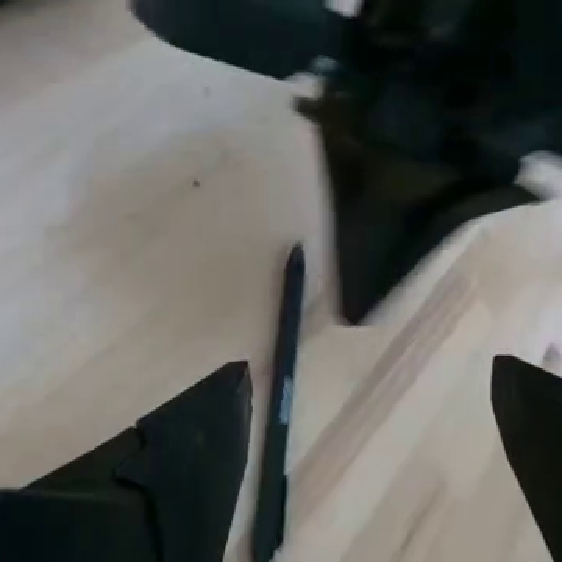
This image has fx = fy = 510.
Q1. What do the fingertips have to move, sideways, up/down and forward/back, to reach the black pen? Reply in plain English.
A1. The end effector reaches the black pen with its fingertips after moving 0.033 m to the left, 0.113 m down and 0.067 m forward.

